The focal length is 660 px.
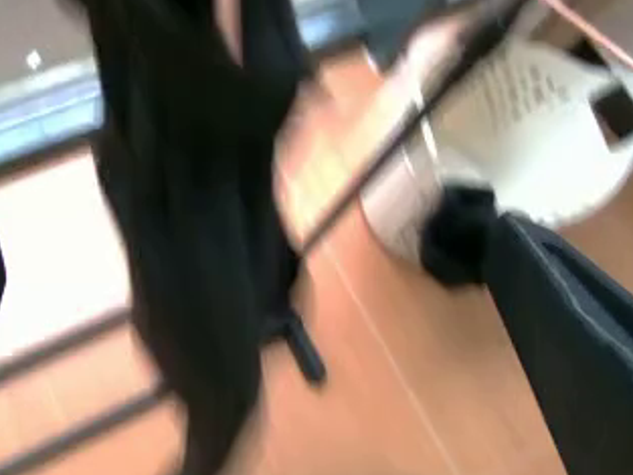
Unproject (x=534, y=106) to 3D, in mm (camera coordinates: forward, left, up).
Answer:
(1397, -418, 256)

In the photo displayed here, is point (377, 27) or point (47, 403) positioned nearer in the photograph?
point (47, 403)

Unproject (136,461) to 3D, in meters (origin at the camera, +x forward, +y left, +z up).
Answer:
(1.118, 0.318, -0.399)

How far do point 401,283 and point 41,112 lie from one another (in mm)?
809

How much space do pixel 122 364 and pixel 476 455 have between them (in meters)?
0.706

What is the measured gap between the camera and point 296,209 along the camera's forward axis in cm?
141.9

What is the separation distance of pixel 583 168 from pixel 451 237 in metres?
0.359

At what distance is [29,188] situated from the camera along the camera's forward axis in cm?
122.2

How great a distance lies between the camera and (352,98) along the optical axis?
1556mm

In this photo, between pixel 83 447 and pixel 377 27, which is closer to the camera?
pixel 83 447

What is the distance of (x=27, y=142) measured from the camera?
1.207m

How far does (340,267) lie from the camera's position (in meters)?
1.387

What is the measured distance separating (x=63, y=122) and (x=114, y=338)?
440 millimetres

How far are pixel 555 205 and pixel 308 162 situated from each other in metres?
0.489

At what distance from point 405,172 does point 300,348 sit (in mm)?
382

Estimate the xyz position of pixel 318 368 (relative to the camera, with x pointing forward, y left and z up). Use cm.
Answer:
(127.4, 0.0, -25.2)

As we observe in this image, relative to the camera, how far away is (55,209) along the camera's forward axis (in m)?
1.224

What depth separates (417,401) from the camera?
1332 millimetres

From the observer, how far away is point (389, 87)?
159.7 centimetres

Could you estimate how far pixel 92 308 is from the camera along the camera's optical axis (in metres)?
1.178
